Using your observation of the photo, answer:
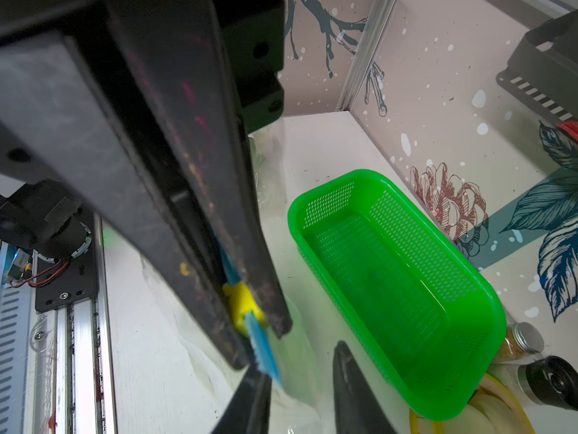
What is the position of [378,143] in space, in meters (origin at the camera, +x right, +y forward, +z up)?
(0.299, 0.790, 0.228)

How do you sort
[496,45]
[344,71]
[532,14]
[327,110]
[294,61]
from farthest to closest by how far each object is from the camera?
[327,110] > [344,71] > [294,61] > [496,45] > [532,14]

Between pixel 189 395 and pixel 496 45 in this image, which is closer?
pixel 189 395

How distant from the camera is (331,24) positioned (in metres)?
0.643

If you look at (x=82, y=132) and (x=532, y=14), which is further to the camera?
(x=532, y=14)

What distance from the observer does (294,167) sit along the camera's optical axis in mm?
633

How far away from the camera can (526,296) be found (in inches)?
20.44

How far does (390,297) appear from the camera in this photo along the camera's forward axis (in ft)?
1.591

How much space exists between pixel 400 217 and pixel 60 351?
2.006 feet

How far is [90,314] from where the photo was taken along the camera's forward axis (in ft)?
1.277

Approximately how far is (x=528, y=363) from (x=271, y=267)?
0.537m

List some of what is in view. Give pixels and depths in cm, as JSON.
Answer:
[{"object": "blue zip strip", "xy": [264, 353], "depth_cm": 6.6}]

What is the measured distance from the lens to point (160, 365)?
1.216ft

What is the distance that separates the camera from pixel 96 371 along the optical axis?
35.7 centimetres

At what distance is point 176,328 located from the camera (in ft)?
1.301

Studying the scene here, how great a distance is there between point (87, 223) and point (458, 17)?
2.810 feet

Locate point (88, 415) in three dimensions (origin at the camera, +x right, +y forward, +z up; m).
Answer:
(-0.261, 0.333, -0.241)

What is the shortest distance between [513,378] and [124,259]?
67.3 centimetres
